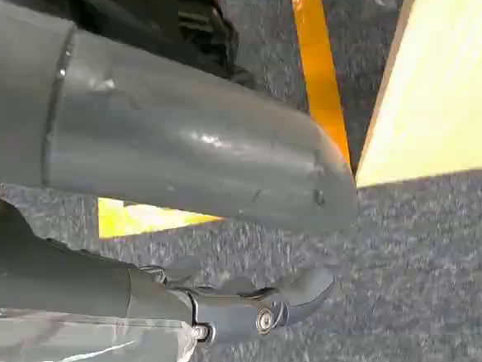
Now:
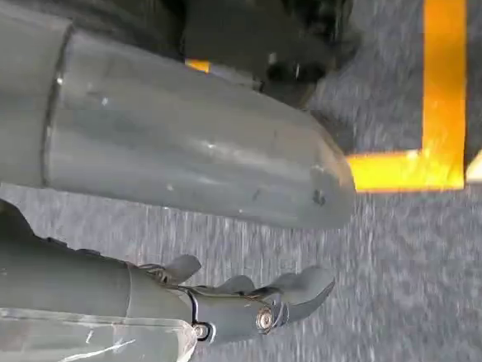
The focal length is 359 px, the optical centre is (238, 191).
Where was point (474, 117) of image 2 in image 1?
[352, 136]
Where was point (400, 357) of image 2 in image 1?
[331, 355]
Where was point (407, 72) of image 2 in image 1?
[295, 105]
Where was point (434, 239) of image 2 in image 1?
[341, 240]
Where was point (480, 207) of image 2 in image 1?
[371, 208]
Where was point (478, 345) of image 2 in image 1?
[391, 326]
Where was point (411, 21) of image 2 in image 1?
[292, 64]
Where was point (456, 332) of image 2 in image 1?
[372, 320]
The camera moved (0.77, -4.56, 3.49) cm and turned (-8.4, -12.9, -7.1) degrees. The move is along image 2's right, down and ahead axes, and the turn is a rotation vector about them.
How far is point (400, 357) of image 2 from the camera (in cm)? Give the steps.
In image 1: (331, 355)
Lens distortion: small
Without the rotation = (331, 355) rotated by (8.4, 12.9, 7.1) degrees = (396, 320)
Shift in y = 320 - 357 = -37 px
Pixels from centre = 320 - 191 = 129 px
Depth = (focal length · move down - pixels from centre · move ahead) / shift = (359 · (-4.56) - 129 · 3.49) / (-37) = (-1637.04 - 450.21) / (-37) = -2087.25 / (-37) = 56.4 cm
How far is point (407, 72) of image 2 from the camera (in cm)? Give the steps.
In image 1: (295, 105)
Lens distortion: small
Without the rotation = (295, 105) rotated by (8.4, 12.9, 7.1) degrees = (403, 53)
Shift in y = 53 - 72 = -19 px
Pixels from centre = 53 - 191 = -138 px
Depth = (focal length · move down - pixels from centre · move ahead) / shift = (359 · (-4.56) - (-138) · 3.49) / (-19) = (-1637.04 - (-481.62)) / (-19) = -1155.42 / (-19) = 60.8 cm
